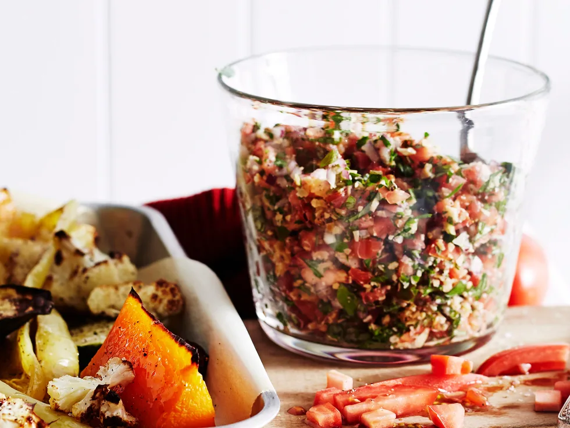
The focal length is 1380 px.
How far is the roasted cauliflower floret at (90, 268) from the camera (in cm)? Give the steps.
Edges: (49, 271), (137, 271)
Real span ≈ 3.5 cm
Span in pixels = 137 − 49 = 88 px
Distance = focal length × real span / span in pixels = 1380 × 3.5 / 88 = 54.9 cm
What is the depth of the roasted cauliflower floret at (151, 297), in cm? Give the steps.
Edges: (87, 304), (183, 297)
Real span ≈ 3.8 cm
Span in pixels = √((183 − 87)² + (304 − 297)²) = 96 px
Distance = focal length × real span / span in pixels = 1380 × 3.8 / 96 = 54.6 cm
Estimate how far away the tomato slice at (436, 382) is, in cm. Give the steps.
Edges: (372, 383), (485, 382)
Real span ≈ 4.2 cm
Span in pixels = √((485 − 372)² + (383 − 382)²) = 113 px
Distance = focal length × real span / span in pixels = 1380 × 4.2 / 113 = 51.3 cm
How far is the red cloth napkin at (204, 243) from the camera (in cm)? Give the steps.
Edges: (216, 188), (243, 319)
Real span ≈ 6.1 cm
Span in pixels = √((243 − 216)² + (319 − 188)²) = 134 px
Distance = focal length × real span / span in pixels = 1380 × 6.1 / 134 = 62.8 cm
